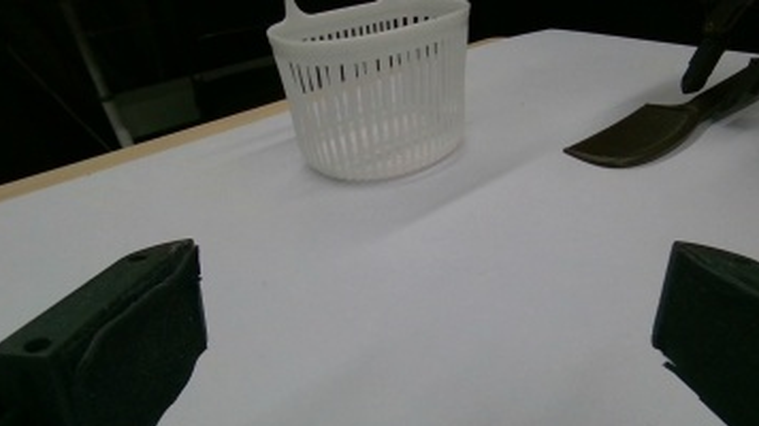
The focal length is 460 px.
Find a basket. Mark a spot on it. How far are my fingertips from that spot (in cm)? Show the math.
Where the fingertips would meet: at (437, 264), depth ≈ 11.2 cm
Basket: at (369, 58), depth ≈ 27.1 cm
Forward = object depth - fingertip depth = 27.1 - 11.2 = 15.9 cm
Right of the fingertips ≈ -2.6 cm
Down from the fingertips ≈ -11.8 cm
Distance = √(forward² + right² + down²) = √(15.9² + (-2.6)² + (-11.8)²) = 20.0 cm
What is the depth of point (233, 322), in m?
0.218
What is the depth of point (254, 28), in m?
1.564
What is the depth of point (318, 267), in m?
0.249
